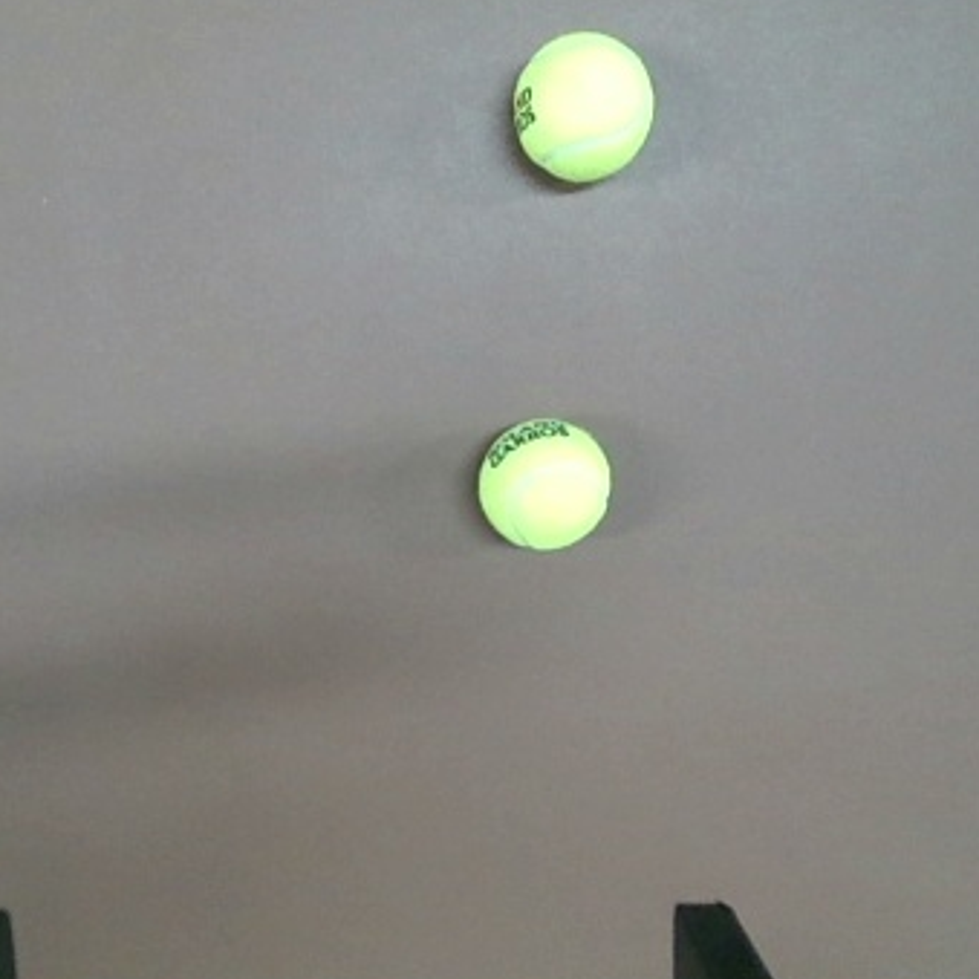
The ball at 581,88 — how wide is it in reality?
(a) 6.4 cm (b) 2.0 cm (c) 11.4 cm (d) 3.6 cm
(a)
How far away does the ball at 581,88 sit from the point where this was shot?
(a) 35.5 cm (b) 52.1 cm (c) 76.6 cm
(b)
